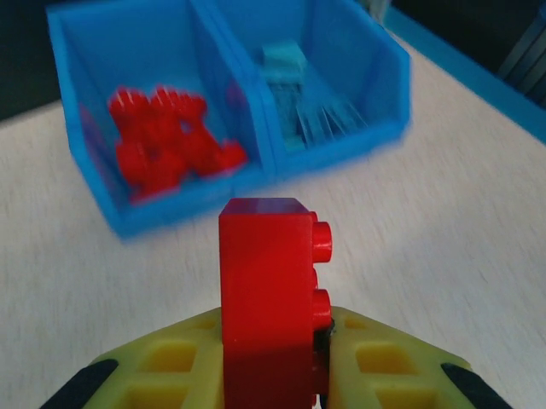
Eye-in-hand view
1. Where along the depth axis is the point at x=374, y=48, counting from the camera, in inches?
13.5 inches
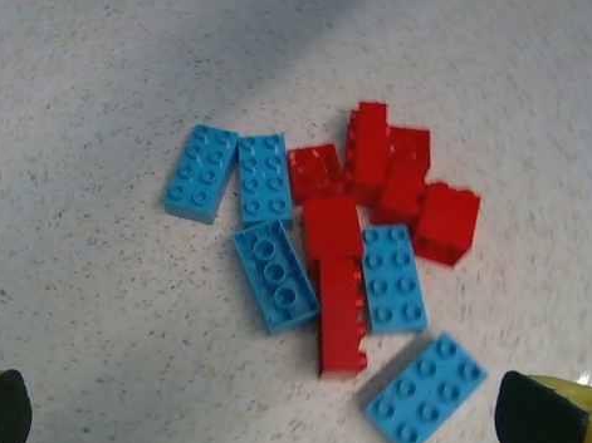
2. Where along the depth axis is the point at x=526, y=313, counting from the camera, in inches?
12.0 inches
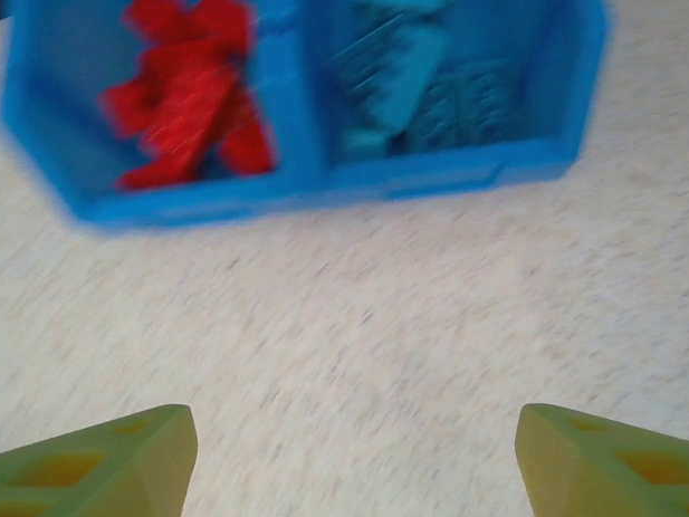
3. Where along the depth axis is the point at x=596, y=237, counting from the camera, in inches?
11.0 inches
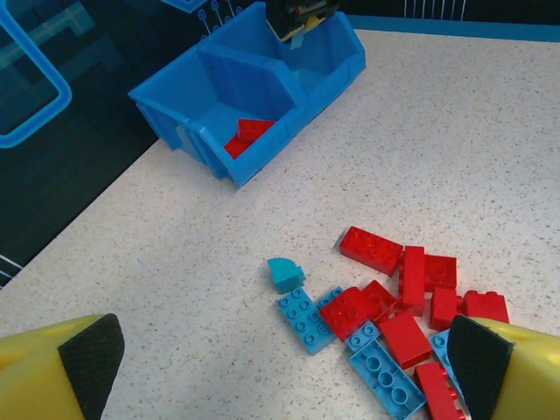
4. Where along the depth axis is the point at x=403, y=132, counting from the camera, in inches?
19.5 inches
